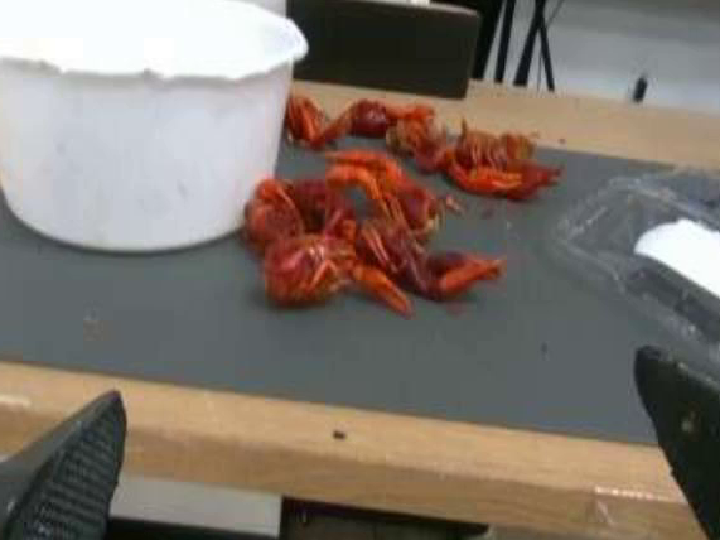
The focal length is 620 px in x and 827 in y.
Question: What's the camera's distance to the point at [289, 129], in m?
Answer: Maybe 0.567 m.

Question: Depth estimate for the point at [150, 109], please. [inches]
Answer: About 13.1 in from the camera.

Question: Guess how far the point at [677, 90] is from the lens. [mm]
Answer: 3007 mm or so.

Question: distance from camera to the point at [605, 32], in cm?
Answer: It's 290.4 cm away.

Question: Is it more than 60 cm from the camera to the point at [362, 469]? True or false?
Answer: false

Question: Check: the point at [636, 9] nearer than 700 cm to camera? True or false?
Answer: true

